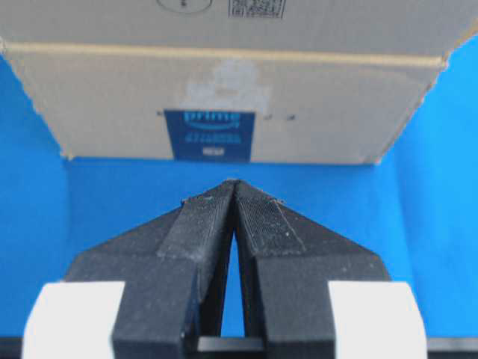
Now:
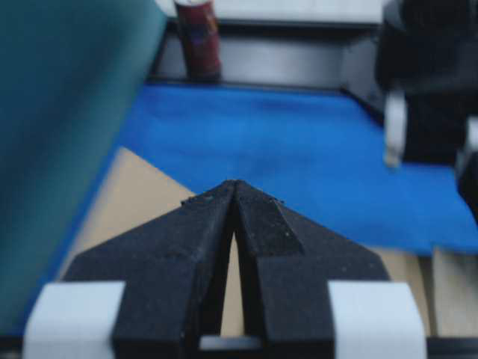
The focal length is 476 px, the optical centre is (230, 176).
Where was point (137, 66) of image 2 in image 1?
out of view
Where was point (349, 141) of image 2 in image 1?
out of view
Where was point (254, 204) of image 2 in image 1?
on the gripper
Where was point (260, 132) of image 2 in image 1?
out of view
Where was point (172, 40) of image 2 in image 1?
out of view
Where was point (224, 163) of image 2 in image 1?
out of view
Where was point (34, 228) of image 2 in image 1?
out of view
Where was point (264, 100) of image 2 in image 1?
out of view
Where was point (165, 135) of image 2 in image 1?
out of view
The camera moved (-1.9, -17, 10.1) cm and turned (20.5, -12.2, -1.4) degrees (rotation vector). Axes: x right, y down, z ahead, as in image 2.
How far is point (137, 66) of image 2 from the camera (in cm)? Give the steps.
In image 1: out of view, so can't triangulate
Depth by eye ≈ 60.6 cm
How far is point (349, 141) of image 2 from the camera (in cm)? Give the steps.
In image 1: out of view, so can't triangulate
Depth by eye ≈ 50.7 cm
